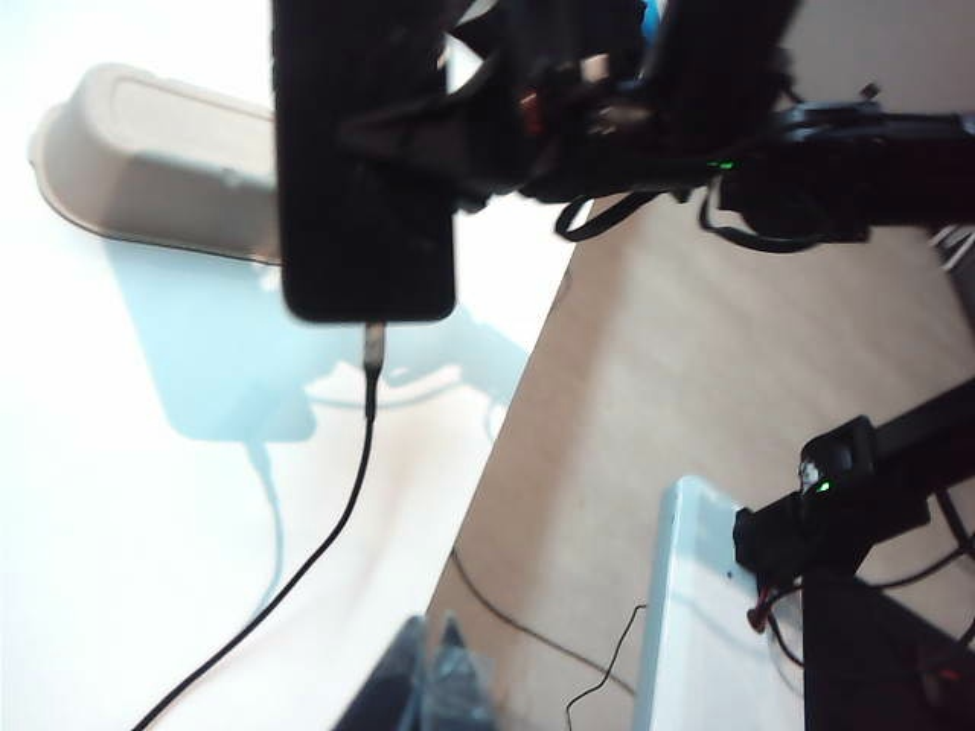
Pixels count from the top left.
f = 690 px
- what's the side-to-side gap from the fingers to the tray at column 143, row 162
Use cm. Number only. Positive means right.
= -19.1
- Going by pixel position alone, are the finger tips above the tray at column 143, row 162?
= no
